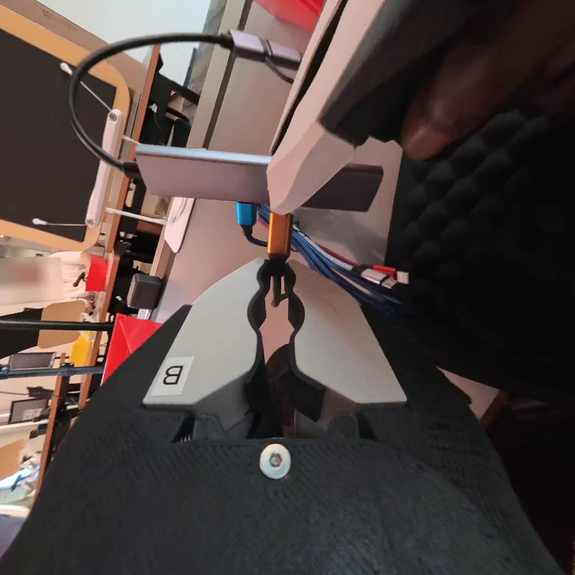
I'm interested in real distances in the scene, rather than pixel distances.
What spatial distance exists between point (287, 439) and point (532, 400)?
0.130m

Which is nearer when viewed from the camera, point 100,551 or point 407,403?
point 100,551

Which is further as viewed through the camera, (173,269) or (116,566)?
(173,269)

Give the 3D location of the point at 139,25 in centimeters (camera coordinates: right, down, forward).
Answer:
(-196.8, -346.5, 331.2)

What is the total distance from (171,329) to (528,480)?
6.41 inches

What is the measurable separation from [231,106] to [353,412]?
53.8cm

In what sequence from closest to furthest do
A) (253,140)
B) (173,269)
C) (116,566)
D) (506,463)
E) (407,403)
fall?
1. (116,566)
2. (407,403)
3. (506,463)
4. (253,140)
5. (173,269)

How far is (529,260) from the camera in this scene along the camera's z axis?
115 millimetres

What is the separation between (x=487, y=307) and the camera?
0.405 ft

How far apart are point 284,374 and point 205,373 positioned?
0.152 metres

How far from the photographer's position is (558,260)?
4.26 inches

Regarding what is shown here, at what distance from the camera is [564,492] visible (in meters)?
0.113

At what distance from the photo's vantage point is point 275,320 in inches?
10.51

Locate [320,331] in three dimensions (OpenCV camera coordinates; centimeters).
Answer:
(1.1, 1.5, 9.0)

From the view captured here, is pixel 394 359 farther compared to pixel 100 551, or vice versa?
pixel 394 359

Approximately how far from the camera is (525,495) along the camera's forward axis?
12.1 centimetres

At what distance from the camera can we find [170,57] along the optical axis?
142.80 inches

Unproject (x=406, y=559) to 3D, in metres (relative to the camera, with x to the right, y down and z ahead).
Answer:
(0.017, 0.039, 0.040)

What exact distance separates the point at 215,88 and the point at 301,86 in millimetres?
596

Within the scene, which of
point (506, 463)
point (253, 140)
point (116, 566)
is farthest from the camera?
point (253, 140)

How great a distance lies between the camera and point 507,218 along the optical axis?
0.122 meters

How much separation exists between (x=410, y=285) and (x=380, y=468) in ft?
0.390

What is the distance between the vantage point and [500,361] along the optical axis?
0.118m
